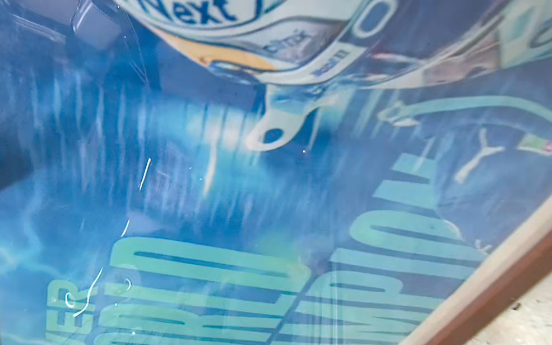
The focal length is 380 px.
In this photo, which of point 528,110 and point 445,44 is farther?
point 528,110

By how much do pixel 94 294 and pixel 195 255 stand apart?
50mm

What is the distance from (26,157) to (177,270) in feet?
0.25

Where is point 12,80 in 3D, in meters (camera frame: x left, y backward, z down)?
(0.077, -0.102, -0.025)

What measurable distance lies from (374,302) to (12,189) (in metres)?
0.18

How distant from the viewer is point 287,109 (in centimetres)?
12.7

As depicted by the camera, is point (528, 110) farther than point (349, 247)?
No

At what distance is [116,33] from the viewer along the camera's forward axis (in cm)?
10.1

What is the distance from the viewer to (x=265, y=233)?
0.16 m

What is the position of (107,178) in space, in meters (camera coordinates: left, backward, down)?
(0.060, -0.128, 0.002)

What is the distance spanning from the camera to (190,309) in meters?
0.18

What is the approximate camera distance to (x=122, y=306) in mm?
171

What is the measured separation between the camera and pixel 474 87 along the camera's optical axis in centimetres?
13.7

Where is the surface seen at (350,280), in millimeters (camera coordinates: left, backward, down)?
(-37, -196, 52)

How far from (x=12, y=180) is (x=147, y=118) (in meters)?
0.05

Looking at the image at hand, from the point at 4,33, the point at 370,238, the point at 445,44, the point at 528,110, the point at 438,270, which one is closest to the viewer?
the point at 4,33

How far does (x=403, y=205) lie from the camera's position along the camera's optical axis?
0.551 feet

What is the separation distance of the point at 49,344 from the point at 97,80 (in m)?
0.14

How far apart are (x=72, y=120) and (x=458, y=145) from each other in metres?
0.14

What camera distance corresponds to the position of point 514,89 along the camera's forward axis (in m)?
0.14

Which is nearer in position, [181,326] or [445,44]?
[445,44]

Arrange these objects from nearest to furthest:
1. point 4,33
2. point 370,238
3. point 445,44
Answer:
point 4,33 → point 445,44 → point 370,238

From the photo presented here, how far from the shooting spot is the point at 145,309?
6.95 inches
